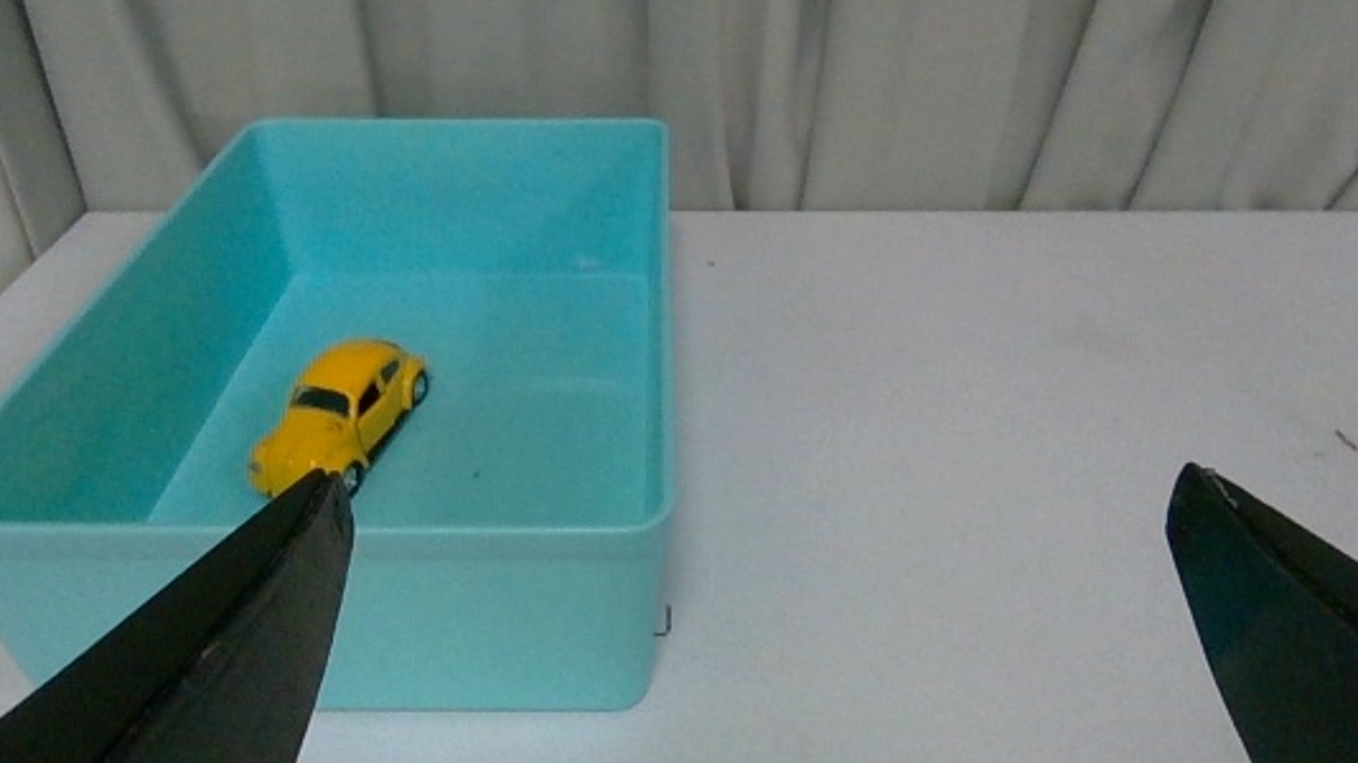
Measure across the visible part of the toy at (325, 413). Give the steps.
Real size ≈ 4.6 cm
Edges: (293, 389), (377, 451)
Size in pixels = √((377 - 293)² + (451 - 389)²) = 104 px
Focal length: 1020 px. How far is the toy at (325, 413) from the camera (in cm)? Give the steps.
Depth = focal length × real size / size in pixels = 1020 × 4.6 / 104 = 45.1 cm
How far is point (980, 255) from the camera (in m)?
0.671
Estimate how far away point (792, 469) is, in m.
0.480
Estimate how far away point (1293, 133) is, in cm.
63.6
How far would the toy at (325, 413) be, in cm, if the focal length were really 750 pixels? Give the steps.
Depth = focal length × real size / size in pixels = 750 × 4.6 / 104 = 33.2 cm
